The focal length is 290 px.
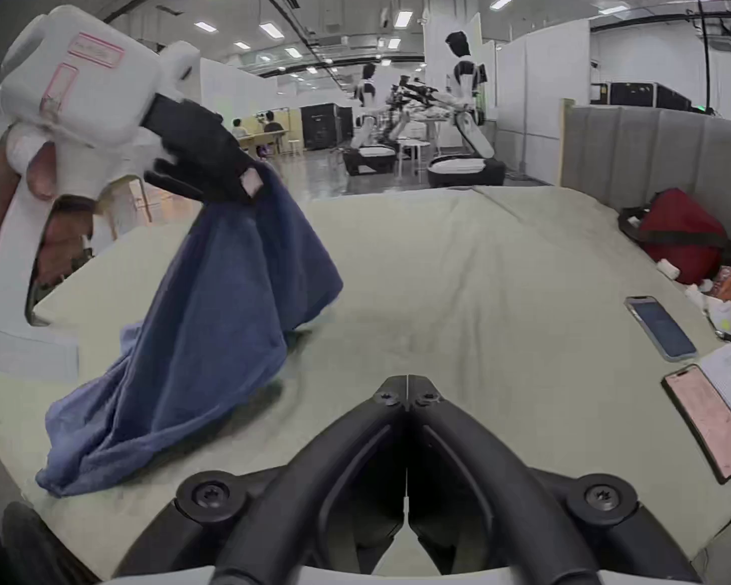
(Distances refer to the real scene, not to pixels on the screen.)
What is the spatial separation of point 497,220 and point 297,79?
8144mm

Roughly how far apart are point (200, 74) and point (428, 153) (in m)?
5.849

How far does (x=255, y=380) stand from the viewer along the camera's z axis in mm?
263

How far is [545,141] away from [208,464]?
3311 mm

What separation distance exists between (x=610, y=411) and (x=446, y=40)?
2784 mm

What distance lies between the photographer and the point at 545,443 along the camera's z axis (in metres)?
0.204

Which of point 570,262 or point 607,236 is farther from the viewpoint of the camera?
point 607,236

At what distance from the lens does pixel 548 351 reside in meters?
0.292

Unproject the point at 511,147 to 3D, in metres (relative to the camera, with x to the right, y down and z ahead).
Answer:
(1.776, -1.773, 2.877)

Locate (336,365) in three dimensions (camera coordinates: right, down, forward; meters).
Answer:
(-0.036, 0.085, 0.330)

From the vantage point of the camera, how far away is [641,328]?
27.5 centimetres

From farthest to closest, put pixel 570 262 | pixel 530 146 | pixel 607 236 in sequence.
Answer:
pixel 530 146
pixel 607 236
pixel 570 262

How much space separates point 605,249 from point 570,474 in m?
0.515

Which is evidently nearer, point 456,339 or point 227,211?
point 227,211

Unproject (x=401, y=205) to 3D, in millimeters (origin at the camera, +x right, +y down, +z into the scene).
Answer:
(111, -272, 855)

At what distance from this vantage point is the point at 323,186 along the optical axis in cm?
350.5

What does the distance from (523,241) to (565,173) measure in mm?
641

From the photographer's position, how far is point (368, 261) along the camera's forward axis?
0.544m

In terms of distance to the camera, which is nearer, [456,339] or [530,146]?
[456,339]

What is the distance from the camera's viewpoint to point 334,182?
3.538m

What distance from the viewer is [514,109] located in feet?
8.471

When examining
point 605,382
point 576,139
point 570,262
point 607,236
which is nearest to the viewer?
point 605,382

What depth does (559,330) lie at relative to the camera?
314 mm
